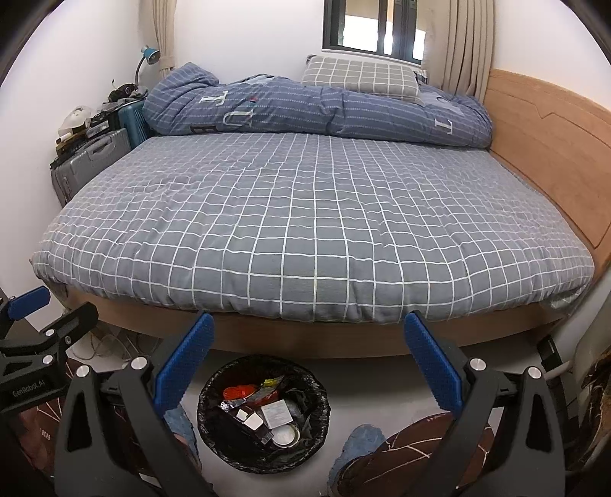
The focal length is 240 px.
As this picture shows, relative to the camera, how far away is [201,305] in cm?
34.3

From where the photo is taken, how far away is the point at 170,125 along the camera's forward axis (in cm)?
95.4

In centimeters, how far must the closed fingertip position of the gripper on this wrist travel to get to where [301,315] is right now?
22.3

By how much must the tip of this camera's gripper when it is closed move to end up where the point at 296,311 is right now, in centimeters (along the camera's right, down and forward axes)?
(-2.3, 5.5, 21.1)

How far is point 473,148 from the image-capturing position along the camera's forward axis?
1.041 metres

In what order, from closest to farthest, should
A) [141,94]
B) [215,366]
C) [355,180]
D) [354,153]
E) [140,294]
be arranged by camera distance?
[140,294] < [355,180] < [215,366] < [354,153] < [141,94]

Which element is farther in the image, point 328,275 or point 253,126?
point 253,126

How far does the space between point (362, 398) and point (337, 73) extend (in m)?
1.429

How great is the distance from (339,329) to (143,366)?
14.88 inches

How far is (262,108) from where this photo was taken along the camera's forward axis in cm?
88.1

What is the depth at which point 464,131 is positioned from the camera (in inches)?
36.66

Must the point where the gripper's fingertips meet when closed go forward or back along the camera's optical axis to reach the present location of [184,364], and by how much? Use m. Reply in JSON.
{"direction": "back", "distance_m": 0.053}

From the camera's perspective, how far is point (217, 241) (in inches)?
14.99

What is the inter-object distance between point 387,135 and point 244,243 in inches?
34.63

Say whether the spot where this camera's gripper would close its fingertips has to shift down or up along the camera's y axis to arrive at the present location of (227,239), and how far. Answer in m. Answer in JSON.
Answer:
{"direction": "up", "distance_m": 0.054}

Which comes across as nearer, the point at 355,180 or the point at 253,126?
the point at 355,180

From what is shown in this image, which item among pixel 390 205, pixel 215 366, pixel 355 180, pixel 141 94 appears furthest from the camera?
pixel 141 94

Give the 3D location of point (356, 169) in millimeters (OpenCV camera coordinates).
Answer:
(132, -233, 654)

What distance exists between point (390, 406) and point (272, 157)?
89.6 centimetres

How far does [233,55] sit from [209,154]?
2.950ft

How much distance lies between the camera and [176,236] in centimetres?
38.1

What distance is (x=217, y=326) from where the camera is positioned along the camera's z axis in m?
0.418

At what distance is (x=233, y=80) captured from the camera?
1.132 metres

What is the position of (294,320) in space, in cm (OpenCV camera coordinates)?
(-2.6, 11.1, 35.5)

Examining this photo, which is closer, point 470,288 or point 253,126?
point 470,288

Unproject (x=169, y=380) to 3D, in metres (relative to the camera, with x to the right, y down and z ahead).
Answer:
(-0.051, 0.047, 0.064)

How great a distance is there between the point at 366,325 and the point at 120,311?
58.1 cm
